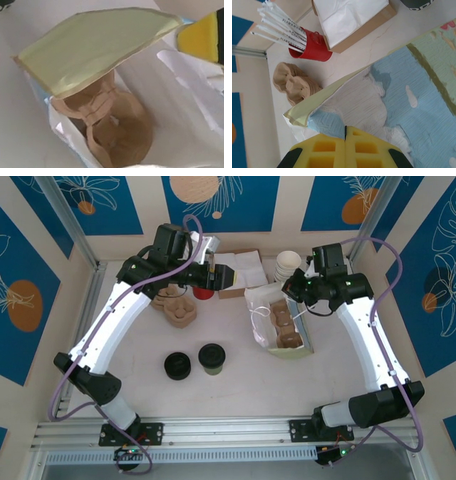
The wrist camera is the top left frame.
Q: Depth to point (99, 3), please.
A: 63.6 centimeters.
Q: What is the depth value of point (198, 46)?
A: 23.7 centimeters.
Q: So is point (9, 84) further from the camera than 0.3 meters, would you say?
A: Yes.
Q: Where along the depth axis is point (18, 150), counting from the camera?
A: 45.5 centimeters.
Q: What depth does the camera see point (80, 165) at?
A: 49.5 centimeters.
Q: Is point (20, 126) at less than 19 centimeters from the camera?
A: No.
